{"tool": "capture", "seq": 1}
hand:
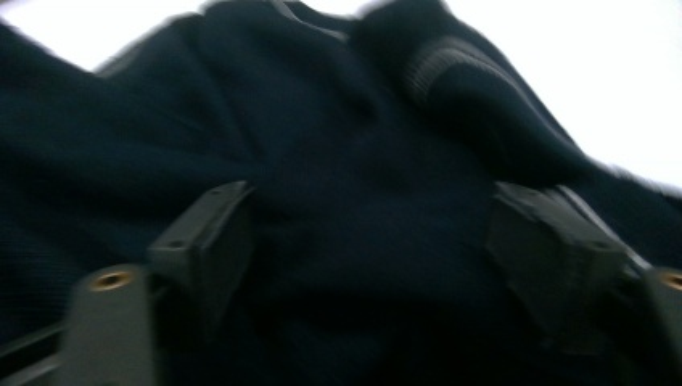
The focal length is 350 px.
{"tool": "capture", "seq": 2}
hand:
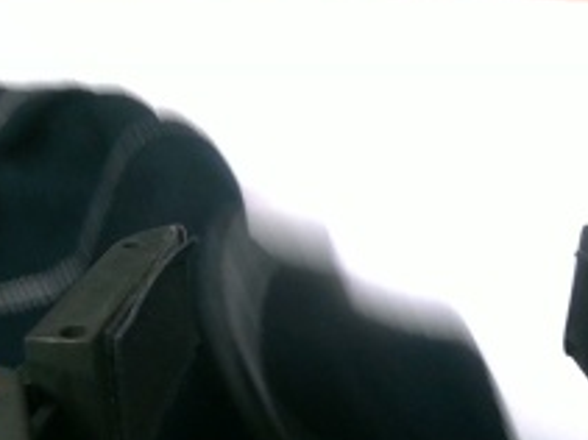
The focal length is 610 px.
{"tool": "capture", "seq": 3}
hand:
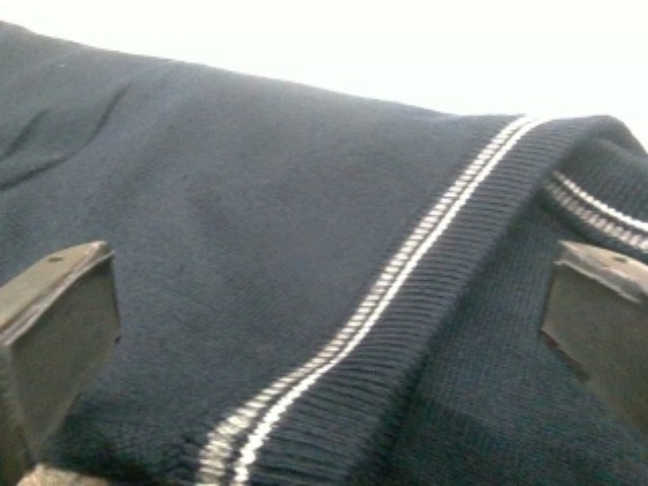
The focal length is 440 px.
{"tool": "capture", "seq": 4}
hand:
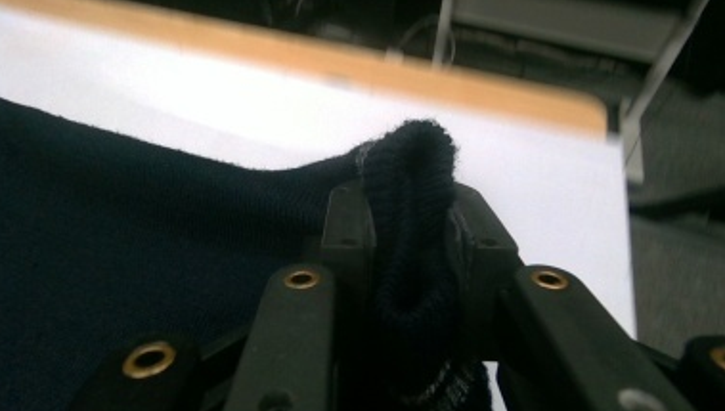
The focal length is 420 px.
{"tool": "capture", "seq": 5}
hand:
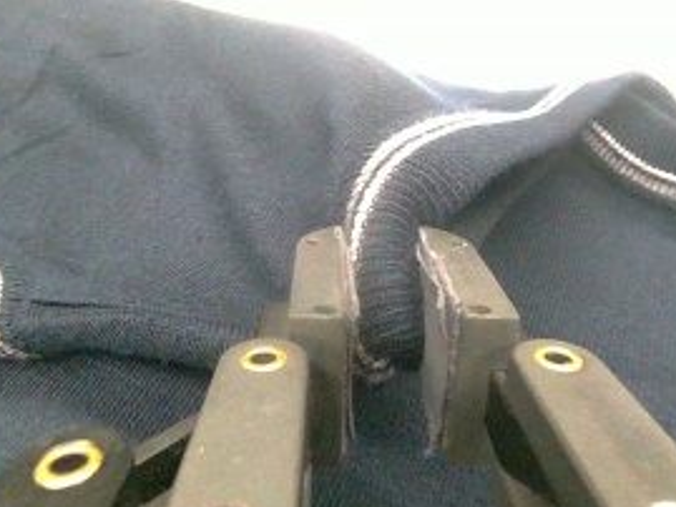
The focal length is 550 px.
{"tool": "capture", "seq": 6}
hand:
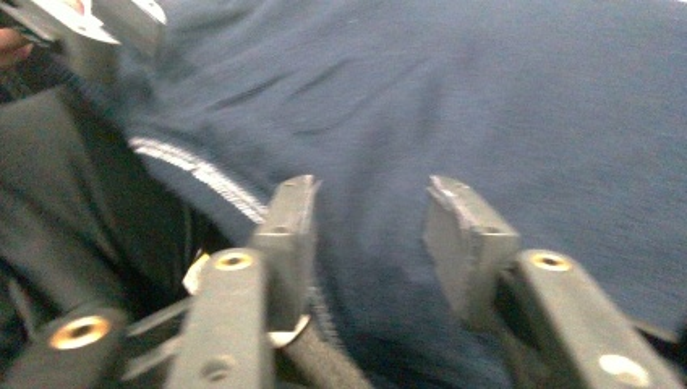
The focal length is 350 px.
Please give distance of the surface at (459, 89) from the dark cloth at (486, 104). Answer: 1.7 centimetres
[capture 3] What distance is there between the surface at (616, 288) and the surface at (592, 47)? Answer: 25.8 centimetres
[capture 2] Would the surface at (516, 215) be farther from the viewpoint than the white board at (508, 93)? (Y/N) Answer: N
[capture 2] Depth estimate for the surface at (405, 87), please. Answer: 34.2 centimetres
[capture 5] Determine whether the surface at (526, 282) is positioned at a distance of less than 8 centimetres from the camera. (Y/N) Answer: N
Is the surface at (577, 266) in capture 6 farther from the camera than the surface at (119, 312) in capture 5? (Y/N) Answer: N
